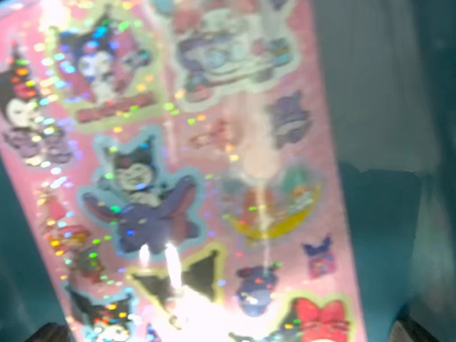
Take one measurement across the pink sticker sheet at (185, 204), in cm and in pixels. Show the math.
Physical size ~ 8.3 cm
Endpoints: (33, 228), (338, 180)
Size in pixels = sqrt((338 - 33)**2 + (228 - 180)**2) = 309 px
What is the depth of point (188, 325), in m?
0.096
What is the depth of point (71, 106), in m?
0.080
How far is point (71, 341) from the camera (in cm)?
10.0
